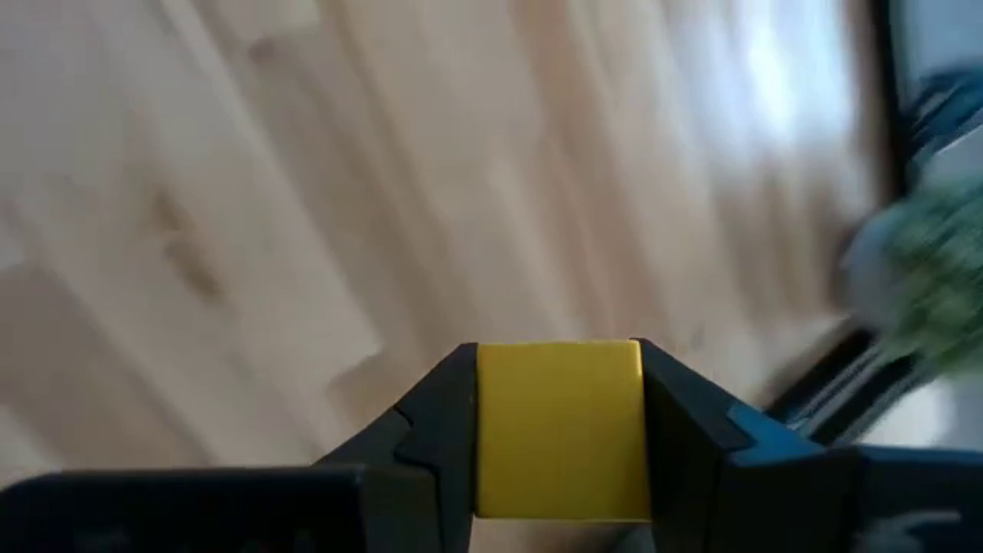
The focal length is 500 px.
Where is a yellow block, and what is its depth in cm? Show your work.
Location: (561, 401)
Endpoints: (562, 343), (562, 518)
Size in the image = 518 - 343 = 175 px
Real size: about 3.0 cm
Distance from the camera = focal length * real size / size in the image = 500 * 3.0 / 175 = 8.6 cm
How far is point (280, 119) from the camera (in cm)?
21.1
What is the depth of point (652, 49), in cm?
29.0
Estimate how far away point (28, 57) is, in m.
0.17
